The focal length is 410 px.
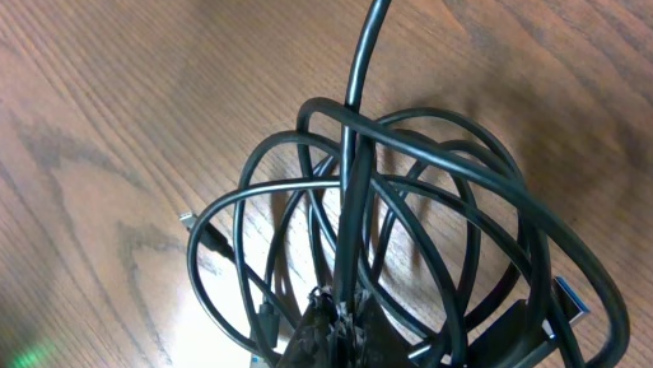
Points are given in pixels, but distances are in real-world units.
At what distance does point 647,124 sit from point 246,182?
0.641ft

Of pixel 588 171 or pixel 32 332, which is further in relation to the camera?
pixel 32 332

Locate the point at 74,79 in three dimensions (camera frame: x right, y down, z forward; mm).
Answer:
(-169, -70, 279)

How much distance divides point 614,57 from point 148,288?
0.284 m

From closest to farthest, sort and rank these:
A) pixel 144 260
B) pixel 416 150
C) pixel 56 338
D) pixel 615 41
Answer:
pixel 416 150
pixel 615 41
pixel 144 260
pixel 56 338

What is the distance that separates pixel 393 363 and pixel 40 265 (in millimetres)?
306

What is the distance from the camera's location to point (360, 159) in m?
0.106

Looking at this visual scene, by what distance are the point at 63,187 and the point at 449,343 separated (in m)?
0.273

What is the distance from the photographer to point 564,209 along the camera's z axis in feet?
0.626

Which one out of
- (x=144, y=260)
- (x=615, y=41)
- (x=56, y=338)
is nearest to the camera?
(x=615, y=41)

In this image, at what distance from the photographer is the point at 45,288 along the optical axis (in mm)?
288

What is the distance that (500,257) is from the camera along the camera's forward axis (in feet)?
0.653

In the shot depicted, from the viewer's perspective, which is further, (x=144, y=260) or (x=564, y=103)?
(x=144, y=260)

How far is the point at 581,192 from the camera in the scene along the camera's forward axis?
0.189 m

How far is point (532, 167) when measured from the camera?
0.640ft

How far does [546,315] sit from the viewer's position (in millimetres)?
114

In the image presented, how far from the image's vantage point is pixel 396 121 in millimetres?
212

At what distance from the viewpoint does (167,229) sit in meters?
0.258

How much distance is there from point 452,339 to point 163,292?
197mm

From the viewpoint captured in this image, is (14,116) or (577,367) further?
(14,116)

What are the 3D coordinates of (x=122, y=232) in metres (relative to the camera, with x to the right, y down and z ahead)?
(-0.131, 0.031, 0.268)

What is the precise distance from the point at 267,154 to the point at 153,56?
10.1 centimetres

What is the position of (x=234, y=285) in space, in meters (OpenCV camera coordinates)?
(-0.053, 0.060, 0.243)
